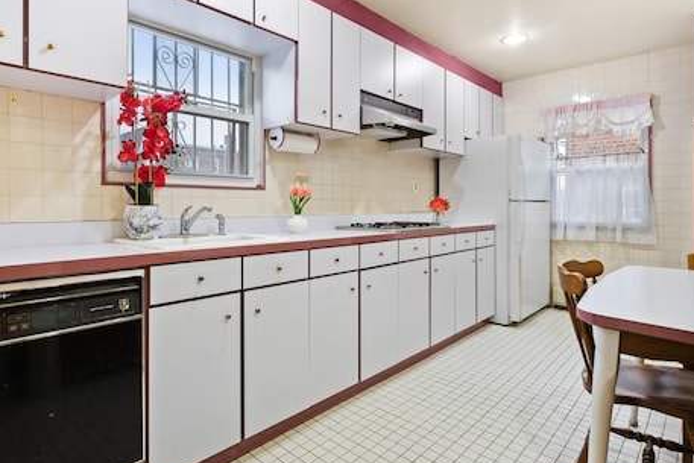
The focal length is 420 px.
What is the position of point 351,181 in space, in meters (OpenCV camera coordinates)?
(0.03, -0.41, 3.34)

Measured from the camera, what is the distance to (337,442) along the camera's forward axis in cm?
209

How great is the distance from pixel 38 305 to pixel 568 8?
3587 millimetres

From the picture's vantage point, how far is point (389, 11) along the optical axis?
119 inches

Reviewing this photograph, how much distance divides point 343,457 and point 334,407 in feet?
1.54

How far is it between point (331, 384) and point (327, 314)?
389 mm

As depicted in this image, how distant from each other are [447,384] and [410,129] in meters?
1.80

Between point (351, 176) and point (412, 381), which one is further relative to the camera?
point (351, 176)

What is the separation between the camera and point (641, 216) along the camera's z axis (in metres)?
3.98

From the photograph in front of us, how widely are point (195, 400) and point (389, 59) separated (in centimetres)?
258

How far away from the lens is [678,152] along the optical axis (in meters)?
3.82

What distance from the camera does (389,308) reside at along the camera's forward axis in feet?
9.03

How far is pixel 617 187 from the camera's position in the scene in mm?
4072

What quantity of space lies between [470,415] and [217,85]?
2.36 m

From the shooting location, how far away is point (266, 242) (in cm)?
197

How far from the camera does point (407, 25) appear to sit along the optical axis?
3.28 m

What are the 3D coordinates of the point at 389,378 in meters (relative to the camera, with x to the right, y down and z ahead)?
(0.27, 0.94, 2.82)

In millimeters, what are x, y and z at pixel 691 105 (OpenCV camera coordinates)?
(3058, -1131, 3719)

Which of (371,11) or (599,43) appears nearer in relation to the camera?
(371,11)

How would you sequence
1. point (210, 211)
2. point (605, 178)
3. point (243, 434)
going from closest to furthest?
1. point (243, 434)
2. point (210, 211)
3. point (605, 178)

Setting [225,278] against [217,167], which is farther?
[217,167]

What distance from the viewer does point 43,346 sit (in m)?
1.32

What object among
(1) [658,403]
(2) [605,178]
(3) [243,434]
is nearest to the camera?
(1) [658,403]
